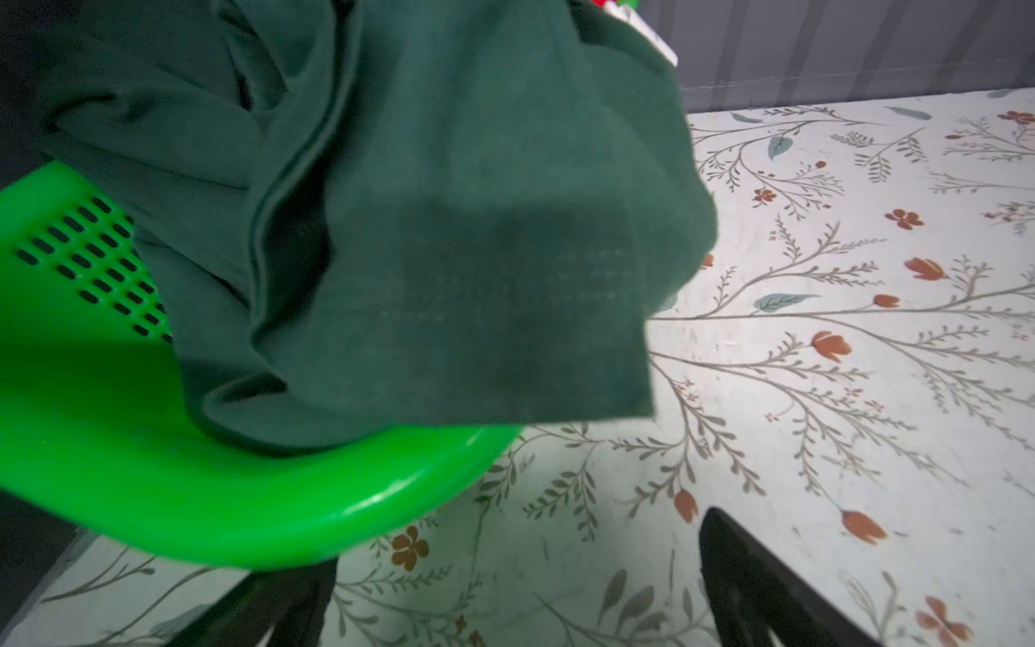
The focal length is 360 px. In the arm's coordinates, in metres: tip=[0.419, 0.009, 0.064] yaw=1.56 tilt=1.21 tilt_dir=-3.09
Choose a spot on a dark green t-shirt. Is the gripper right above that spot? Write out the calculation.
Dark green t-shirt: at (448, 252)
Spot straight below the gripper: (515, 534)
Error right in the image ≈ -0.001 m
Error up in the image ≈ 0.023 m
Image right, in the arm's axes = (cos(yaw), sin(yaw)) = (cos(1.56), sin(1.56)) = (0.011, 1.000)
Image up, in the arm's axes = (-sin(yaw), cos(yaw)) = (-1.000, 0.011)
Move = error right × image right + error up × image up = -0.001 × (0.011, 1.000) + 0.023 × (-1.000, 0.011) = (-0.023, -0.001) m
New position = tip + move = (0.419, 0.009) + (-0.023, -0.001) = (0.396, 0.008) m
Distance to move = √((-0.023)² + (-0.001)²) = 0.023 m
Lined up (within 0.02 m)? 0.023 ≥ 0.02, so no
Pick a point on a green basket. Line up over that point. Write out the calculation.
Green basket: at (168, 493)
Spot straight below the gripper: (515, 534)
Error right in the image ≈ -0.056 m
Error up in the image ≈ -0.003 m
Image right, in the arm's axes = (cos(yaw), sin(yaw)) = (cos(1.56), sin(1.56)) = (0.011, 1.000)
Image up, in the arm's axes = (-sin(yaw), cos(yaw)) = (-1.000, 0.011)
Move = error right × image right + error up × image up = -0.056 × (0.011, 1.000) + (-0.003) × (-1.000, 0.011) = (0.002, -0.056) m
New position = tip + move = (0.419, 0.009) + (0.002, -0.056) = (0.421, -0.047) m
Distance to move = √(0.002² + (-0.056)²) = 0.056 m
Lined up to begin with (within 0.02 m)? 0.056 ≥ 0.02, so no
